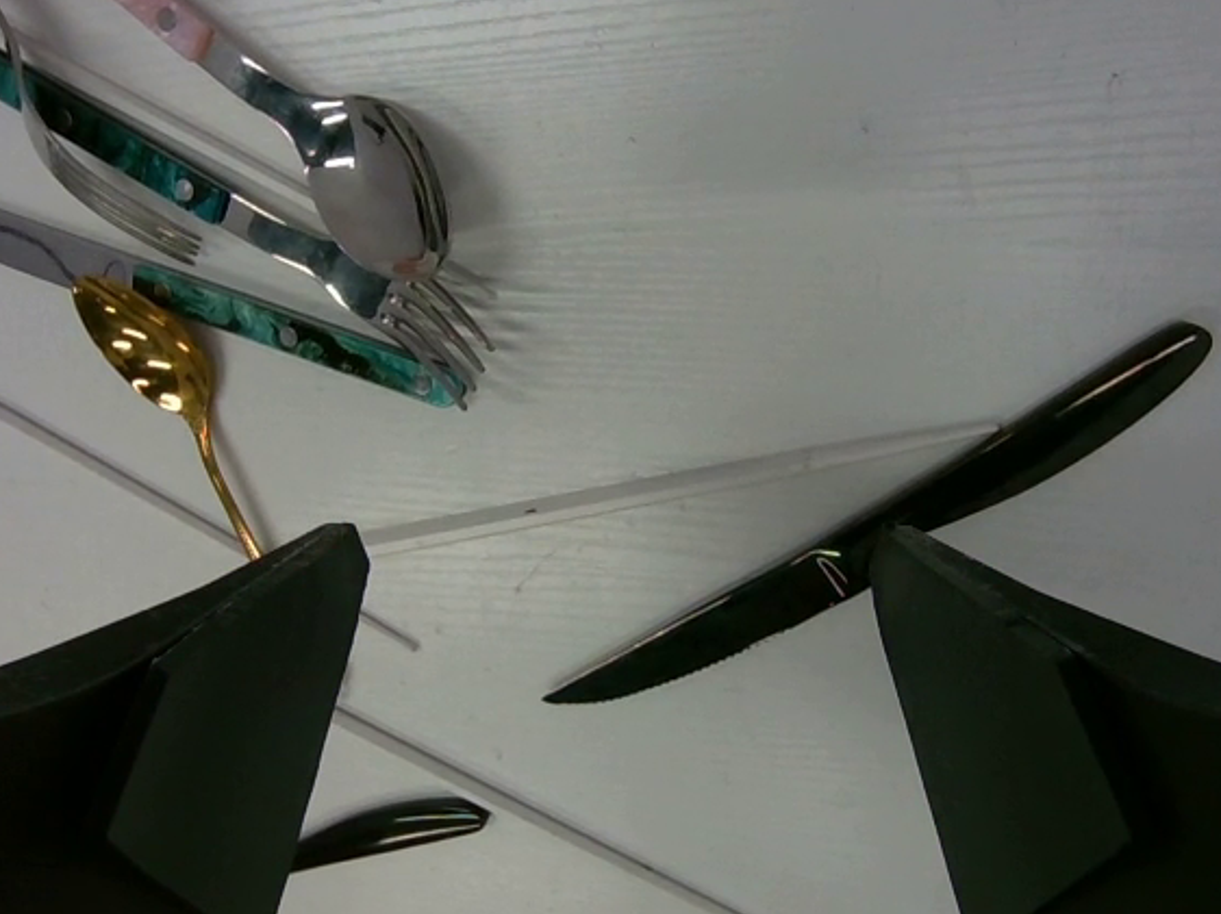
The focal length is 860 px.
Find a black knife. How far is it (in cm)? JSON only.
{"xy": [1070, 426], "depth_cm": 21.8}
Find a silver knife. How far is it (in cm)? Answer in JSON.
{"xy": [38, 248], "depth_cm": 28.4}
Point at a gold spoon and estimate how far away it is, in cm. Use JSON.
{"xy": [148, 346], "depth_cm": 27.0}
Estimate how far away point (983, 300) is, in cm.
21.7
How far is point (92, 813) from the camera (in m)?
0.076
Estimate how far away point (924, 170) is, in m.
0.212
